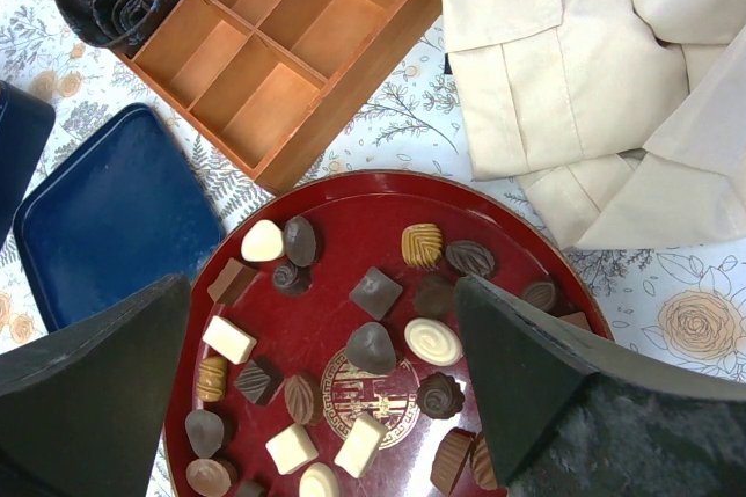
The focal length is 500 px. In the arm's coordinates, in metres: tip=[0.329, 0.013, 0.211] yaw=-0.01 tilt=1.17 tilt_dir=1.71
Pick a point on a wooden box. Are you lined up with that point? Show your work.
Wooden box: at (300, 16)
Where the gripper would land if lowered straight down: (427, 326)
Gap right in the image ≈ -0.088 m
Gap up in the image ≈ 0.252 m
Image right, in the arm's axes = (cos(yaw), sin(yaw)) = (cos(-0.01), sin(-0.01)) = (1.000, -0.010)
Image up, in the arm's axes = (-sin(yaw), cos(yaw)) = (0.010, 1.000)
Move = gap right × image right + gap up × image up = -0.088 × (1.000, -0.010) + 0.252 × (0.010, 1.000) = (-0.085, 0.253) m
Target = tip + move = (0.329, 0.013) + (-0.085, 0.253) = (0.244, 0.266) m
Distance to move = √((-0.085)² + 0.253²) = 0.267 m
Lined up (within 0.02 m)? 0.267 ≥ 0.02, so no
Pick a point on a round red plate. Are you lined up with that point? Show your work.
Round red plate: at (358, 206)
Where the gripper would land if lowered straight down: (427, 326)
Gap right in the image ≈ -0.047 m
Gap up in the image ≈ 0.089 m
Image right, in the arm's axes = (cos(yaw), sin(yaw)) = (cos(-0.01), sin(-0.01)) = (1.000, -0.010)
Image up, in the arm's axes = (-sin(yaw), cos(yaw)) = (0.010, 1.000)
Move = gap right × image right + gap up × image up = -0.047 × (1.000, -0.010) + 0.089 × (0.010, 1.000) = (-0.046, 0.089) m
Target = tip + move = (0.329, 0.013) + (-0.046, 0.089) = (0.283, 0.102) m
Distance to move = √((-0.046)² + 0.089²) = 0.100 m
Lined up (within 0.02 m)? 0.100 ≥ 0.02, so no
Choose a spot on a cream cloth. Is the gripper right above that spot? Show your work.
Cream cloth: at (584, 92)
Where the gripper would land if lowered straight down: (427, 326)
Gap right in the image ≈ 0.106 m
Gap up in the image ≈ 0.133 m
Image right, in the arm's axes = (cos(yaw), sin(yaw)) = (cos(-0.01), sin(-0.01)) = (1.000, -0.010)
Image up, in the arm's axes = (-sin(yaw), cos(yaw)) = (0.010, 1.000)
Move = gap right × image right + gap up × image up = 0.106 × (1.000, -0.010) + 0.133 × (0.010, 1.000) = (0.107, 0.132) m
Target = tip + move = (0.329, 0.013) + (0.107, 0.132) = (0.436, 0.145) m
Distance to move = √(0.107² + 0.132²) = 0.170 m
Lined up (within 0.02 m)? 0.170 ≥ 0.02, so no
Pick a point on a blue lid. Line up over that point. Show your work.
Blue lid: at (116, 225)
Where the gripper would land if lowered straight down: (427, 326)
Gap right in the image ≈ -0.274 m
Gap up in the image ≈ 0.098 m
Image right, in the arm's axes = (cos(yaw), sin(yaw)) = (cos(-0.01), sin(-0.01)) = (1.000, -0.010)
Image up, in the arm's axes = (-sin(yaw), cos(yaw)) = (0.010, 1.000)
Move = gap right × image right + gap up × image up = -0.274 × (1.000, -0.010) + 0.098 × (0.010, 1.000) = (-0.273, 0.101) m
Target = tip + move = (0.329, 0.013) + (-0.273, 0.101) = (0.056, 0.114) m
Distance to move = √((-0.273)² + 0.101²) = 0.291 m
Lined up before moving (within 0.02 m)? 0.291 ≥ 0.02, so no
